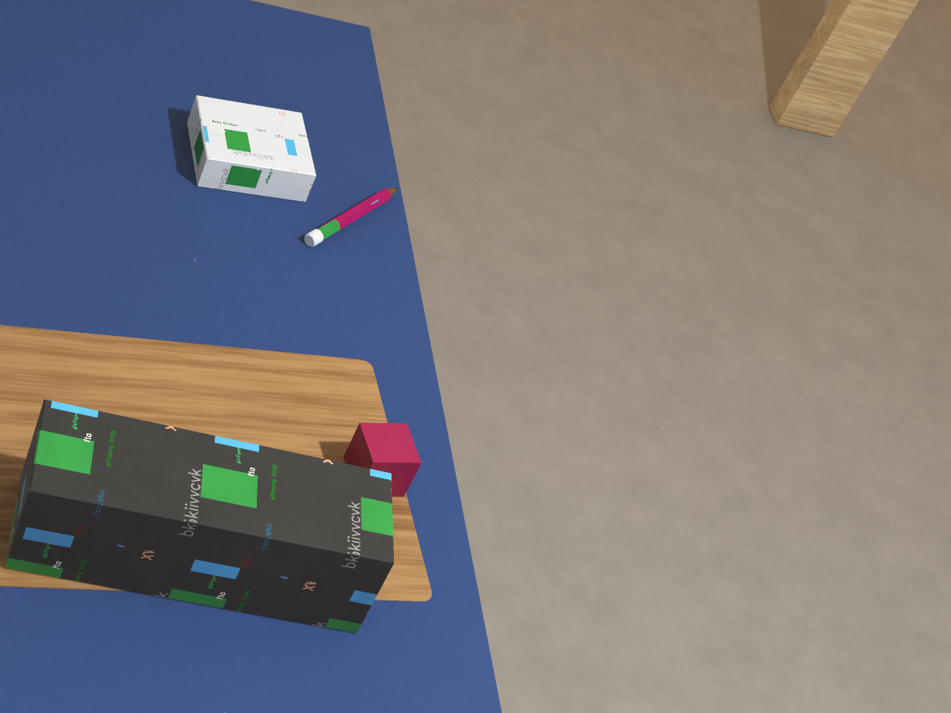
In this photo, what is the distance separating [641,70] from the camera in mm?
3091

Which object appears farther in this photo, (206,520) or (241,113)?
(241,113)

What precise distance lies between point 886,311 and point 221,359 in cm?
185.3

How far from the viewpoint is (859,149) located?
317.6cm

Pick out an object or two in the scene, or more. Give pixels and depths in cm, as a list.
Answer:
- cube (385, 452): 112.1 cm
- pencil (348, 217): 131.5 cm

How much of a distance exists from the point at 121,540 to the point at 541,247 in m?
1.680

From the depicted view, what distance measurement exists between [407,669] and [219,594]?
0.394 feet

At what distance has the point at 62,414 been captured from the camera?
3.270ft

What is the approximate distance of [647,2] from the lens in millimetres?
3273

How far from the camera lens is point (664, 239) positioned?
2.748 m

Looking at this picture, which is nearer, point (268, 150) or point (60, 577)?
point (60, 577)

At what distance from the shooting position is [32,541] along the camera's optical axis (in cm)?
98.0

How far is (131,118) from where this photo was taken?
1320 millimetres

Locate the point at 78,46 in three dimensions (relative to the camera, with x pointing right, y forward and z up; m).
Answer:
(-0.302, 1.358, 0.236)

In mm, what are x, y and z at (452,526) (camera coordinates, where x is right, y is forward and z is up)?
(-15, 1145, -109)

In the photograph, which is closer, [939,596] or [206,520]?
[206,520]

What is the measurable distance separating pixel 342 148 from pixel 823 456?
1305mm

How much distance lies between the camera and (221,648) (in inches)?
39.78
